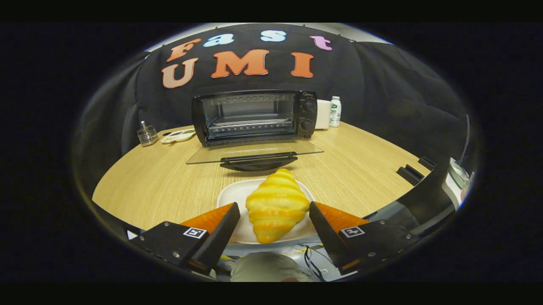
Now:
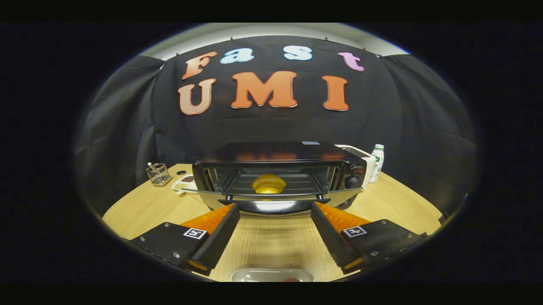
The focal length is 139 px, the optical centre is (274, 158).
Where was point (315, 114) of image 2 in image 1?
[284, 80]
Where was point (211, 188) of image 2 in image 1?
[204, 122]
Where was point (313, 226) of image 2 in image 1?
[285, 150]
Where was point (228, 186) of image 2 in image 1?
[214, 126]
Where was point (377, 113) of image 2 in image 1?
[340, 81]
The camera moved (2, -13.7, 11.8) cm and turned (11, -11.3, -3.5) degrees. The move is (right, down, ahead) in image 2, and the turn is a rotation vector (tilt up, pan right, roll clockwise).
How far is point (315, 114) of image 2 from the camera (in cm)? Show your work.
In image 1: (284, 80)
Lens distortion: too large to triangulate
Estimated depth ≈ 73.1 cm
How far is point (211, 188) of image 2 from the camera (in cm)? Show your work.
In image 1: (204, 122)
Lens distortion: too large to triangulate
Estimated depth ≈ 28.7 cm
